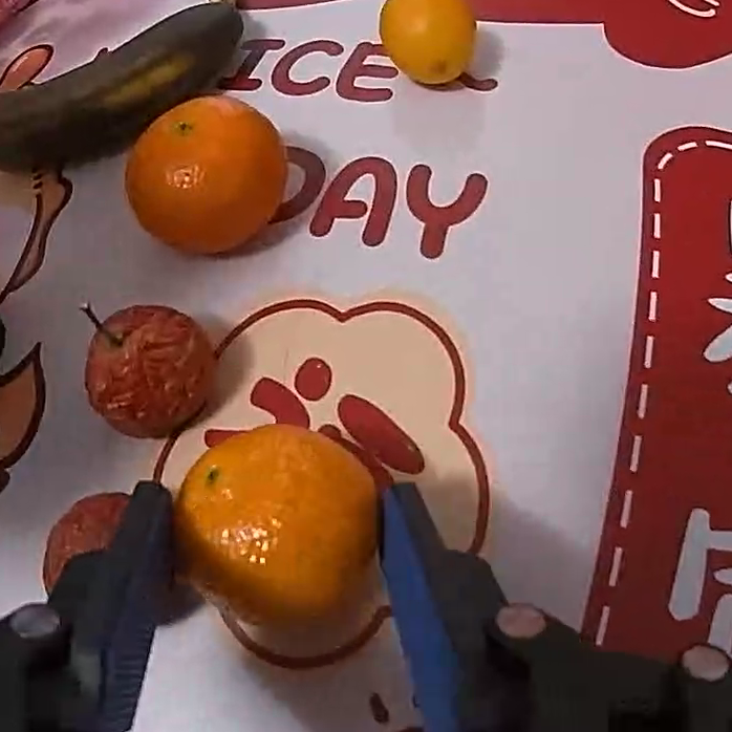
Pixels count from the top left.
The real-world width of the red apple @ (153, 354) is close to 3 cm.
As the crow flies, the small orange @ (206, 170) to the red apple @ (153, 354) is 5 cm.
